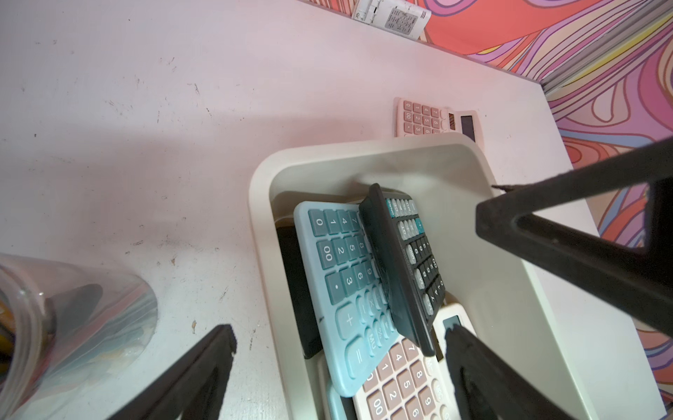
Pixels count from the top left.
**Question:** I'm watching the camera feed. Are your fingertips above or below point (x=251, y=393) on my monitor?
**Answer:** above

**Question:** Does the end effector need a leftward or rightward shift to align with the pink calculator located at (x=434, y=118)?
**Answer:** right

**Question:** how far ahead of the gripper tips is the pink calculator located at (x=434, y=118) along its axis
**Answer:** around 14.2 inches

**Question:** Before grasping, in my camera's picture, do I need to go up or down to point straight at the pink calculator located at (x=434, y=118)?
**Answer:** up

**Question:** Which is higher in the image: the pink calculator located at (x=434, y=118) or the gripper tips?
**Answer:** the pink calculator located at (x=434, y=118)

